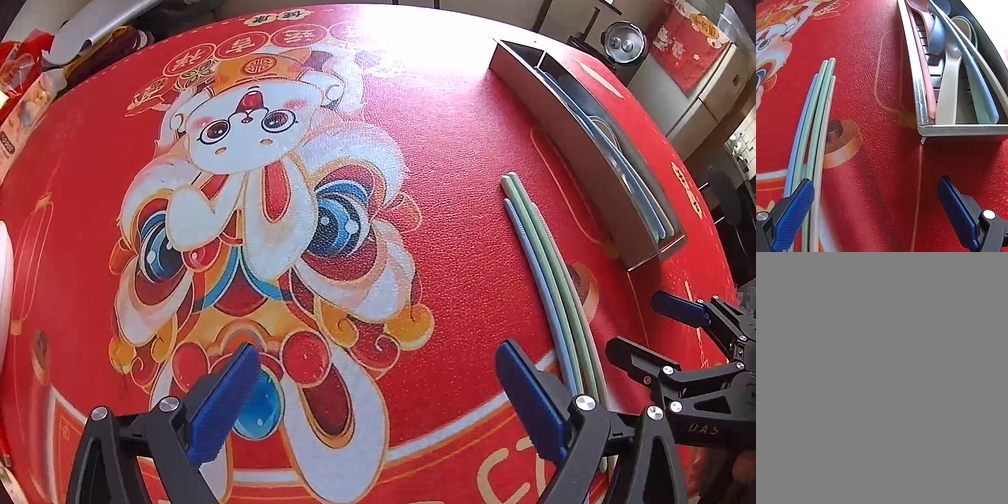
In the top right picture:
How far does the loose chopsticks at (817,128) lie from the point of view of this shot?
About 0.143 m.
How far does pixel (897,250) lie from the point of view of this shot?
About 0.103 m.
How far does pixel (927,237) lie from the point of view of this shot?
About 0.105 m.
How far does the red tablecloth at (974,162) lie from the point of view of this shot?
About 0.126 m.
How far does pixel (914,12) lie from the point of view of this shot?
About 0.210 m.
How far does the metal tray at (976,129) lie from the point of view of this shot?
About 0.096 m.
Which one's further back, pixel (824,107) or pixel (990,27)?
The farther one is pixel (990,27).
